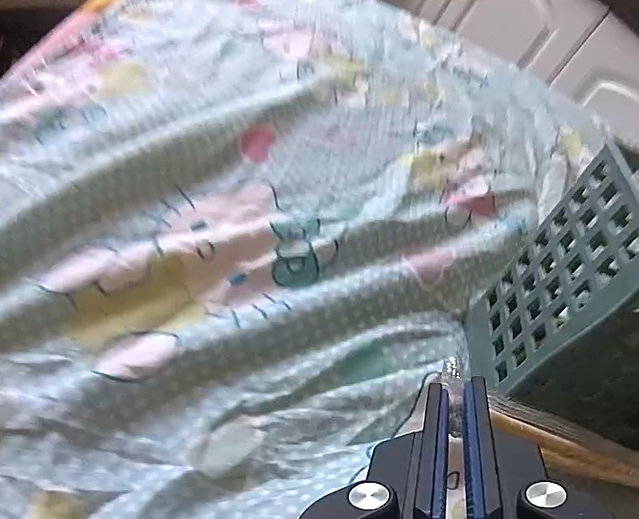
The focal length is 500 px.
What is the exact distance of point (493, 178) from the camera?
346 millimetres

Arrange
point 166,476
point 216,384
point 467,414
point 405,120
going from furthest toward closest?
point 405,120
point 216,384
point 166,476
point 467,414

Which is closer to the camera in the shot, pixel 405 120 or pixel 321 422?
pixel 321 422

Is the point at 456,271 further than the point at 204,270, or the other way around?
the point at 456,271

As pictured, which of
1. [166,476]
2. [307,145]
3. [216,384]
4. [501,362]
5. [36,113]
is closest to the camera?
[166,476]

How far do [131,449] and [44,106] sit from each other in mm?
188

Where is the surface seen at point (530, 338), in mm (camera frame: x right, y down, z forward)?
(85, 33, 188)

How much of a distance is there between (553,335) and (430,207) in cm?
13.5

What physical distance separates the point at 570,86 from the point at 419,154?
699mm

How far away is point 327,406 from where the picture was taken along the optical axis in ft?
0.627

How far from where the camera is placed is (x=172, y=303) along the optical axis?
0.195 m

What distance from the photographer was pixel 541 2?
0.860 metres

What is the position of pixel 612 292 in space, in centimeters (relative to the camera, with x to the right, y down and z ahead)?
(9.8, 1.1, 14.7)

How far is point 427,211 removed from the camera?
0.287 m

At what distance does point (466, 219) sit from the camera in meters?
0.298

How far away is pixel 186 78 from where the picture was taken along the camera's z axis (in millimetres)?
293

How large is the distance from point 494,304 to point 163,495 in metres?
0.171

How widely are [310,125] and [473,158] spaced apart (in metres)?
0.131

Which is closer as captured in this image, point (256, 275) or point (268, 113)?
point (256, 275)

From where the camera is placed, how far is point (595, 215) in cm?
17.1

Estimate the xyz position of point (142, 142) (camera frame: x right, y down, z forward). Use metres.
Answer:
(-0.091, -0.058, 0.235)

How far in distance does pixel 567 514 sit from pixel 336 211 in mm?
211

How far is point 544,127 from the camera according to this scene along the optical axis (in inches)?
17.76
